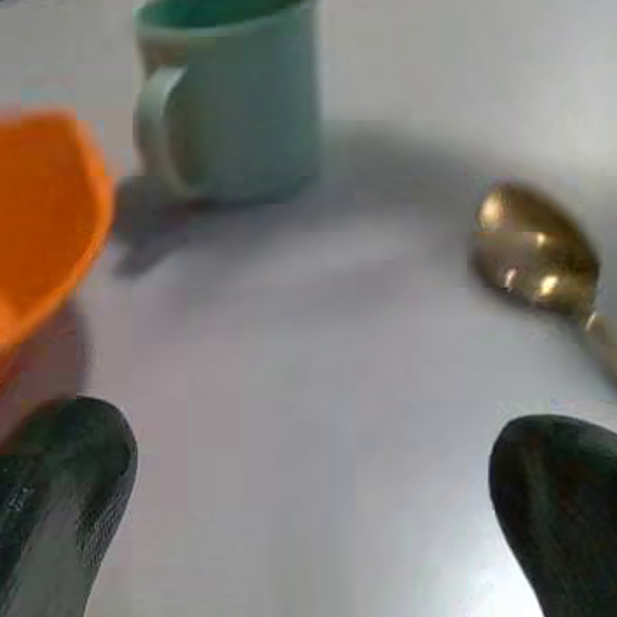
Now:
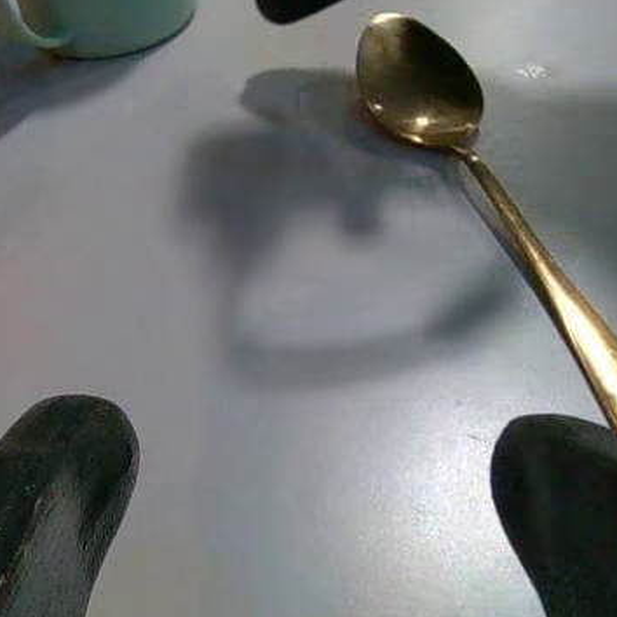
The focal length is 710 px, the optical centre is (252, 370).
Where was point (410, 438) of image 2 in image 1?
hidden
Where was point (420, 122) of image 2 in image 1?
[539, 283]
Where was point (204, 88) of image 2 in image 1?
[332, 237]
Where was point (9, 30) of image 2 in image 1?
[162, 180]
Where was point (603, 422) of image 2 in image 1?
out of view
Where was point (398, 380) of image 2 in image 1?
hidden
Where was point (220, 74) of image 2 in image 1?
[346, 225]
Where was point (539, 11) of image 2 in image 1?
out of view
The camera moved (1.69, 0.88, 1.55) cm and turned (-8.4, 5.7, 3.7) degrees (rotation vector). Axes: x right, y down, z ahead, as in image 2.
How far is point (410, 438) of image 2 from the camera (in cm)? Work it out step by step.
In image 1: hidden, so can't triangulate
Depth ≈ 17.0 cm
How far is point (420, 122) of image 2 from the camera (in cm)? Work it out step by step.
In image 1: (539, 283)
Lens distortion: small
With the camera's turn undone = (539, 283) rotated by (8.4, -5.7, -3.7) degrees = (458, 163)
Parallax in y = 163 − 122 = 41 px
Pixels from centre = 163 − 370 = -207 px
Depth = (focal length × move down − pixels from centre × move ahead) / parallax = (710 × 0.88 − (-207) × 1.55) / 41 = (624.8 − (-320.85)) / 41 = 945.65 / 41 = 23.1 cm
